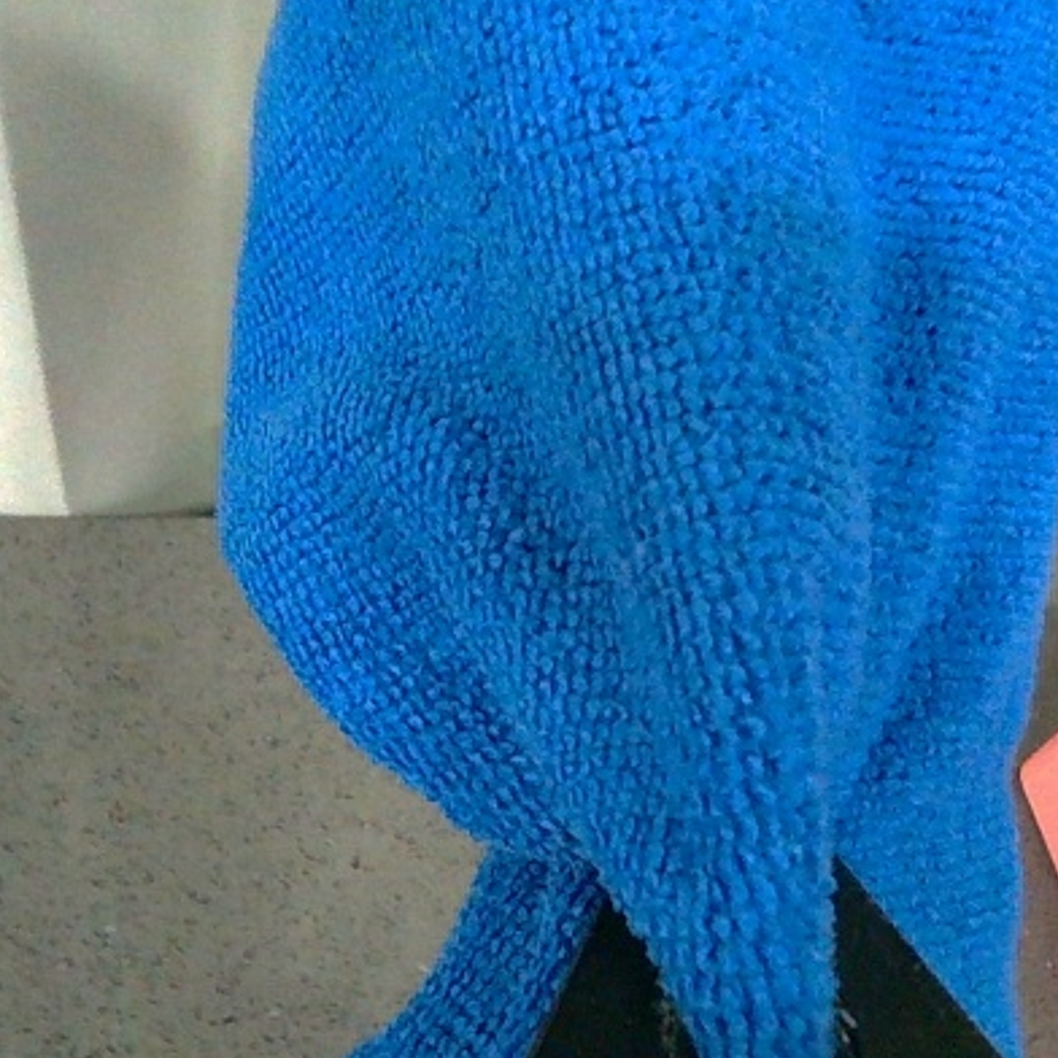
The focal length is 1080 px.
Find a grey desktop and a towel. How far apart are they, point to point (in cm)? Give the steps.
Grey desktop: at (20, 846), depth: about 33.9 cm
Towel: at (643, 492), depth: about 7.9 cm
Difference in the image plane: about 20.7 cm
Depth difference = 33.9 - 7.9 = 26.0 cm
Distance = sqrt(difference in the image plane^2 + depth difference^2) = sqrt(20.7^2 + 26.0^2) = 33.2 cm
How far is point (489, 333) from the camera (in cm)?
9.4
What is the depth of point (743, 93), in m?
0.091
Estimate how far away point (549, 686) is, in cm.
8.2
